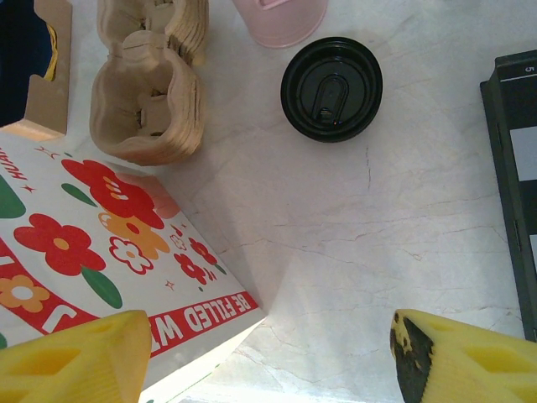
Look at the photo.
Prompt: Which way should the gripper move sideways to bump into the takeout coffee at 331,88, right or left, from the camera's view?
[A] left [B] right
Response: [B] right

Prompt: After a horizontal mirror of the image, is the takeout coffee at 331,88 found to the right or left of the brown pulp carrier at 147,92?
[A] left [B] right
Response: [A] left

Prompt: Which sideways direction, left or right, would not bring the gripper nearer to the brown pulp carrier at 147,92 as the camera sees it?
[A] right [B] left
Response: [A] right

